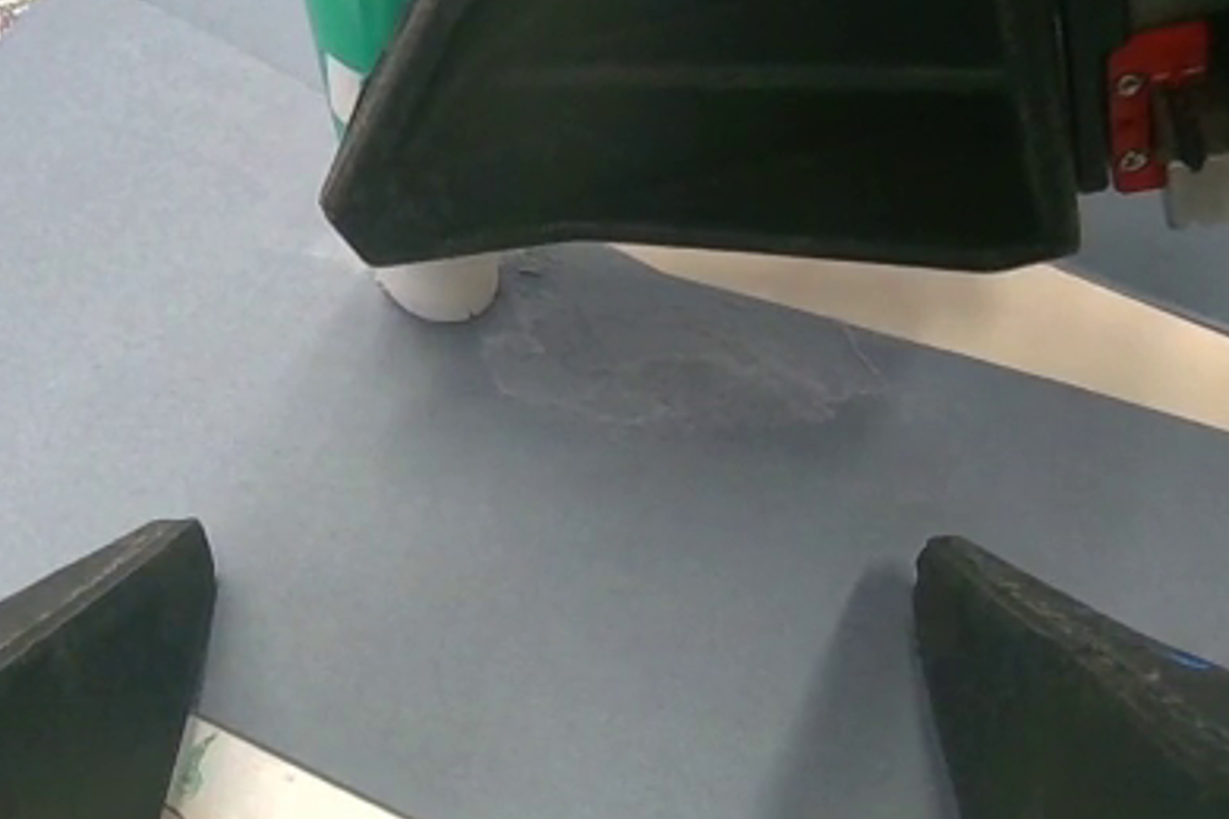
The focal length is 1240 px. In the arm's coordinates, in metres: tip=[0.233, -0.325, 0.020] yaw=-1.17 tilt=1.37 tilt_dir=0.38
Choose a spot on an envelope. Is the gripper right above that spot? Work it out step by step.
Envelope: pixel (565, 555)
Where the gripper would land: (556, 579)
Offset right in the image ≈ 0.001 m
Offset up in the image ≈ 0.003 m
Image right, in the arm's axes = (cos(yaw), sin(yaw)) = (cos(-1.17), sin(-1.17)) = (0.390, -0.921)
Image up, in the arm's axes = (-sin(yaw), cos(yaw)) = (0.921, 0.390)
Move = offset right * image right + offset up * image up = 0.001 * (0.390, -0.921) + 0.003 * (0.921, 0.390) = (0.003, 0.000) m
Target = tip + move = (0.233, -0.325) + (0.003, 0.000) = (0.236, -0.325) m
Length of the move = sqrt(0.003^2 + 0.000^2) = 0.003 m
Lined up (within 0.02 m)? 0.003 < 0.02, so yes
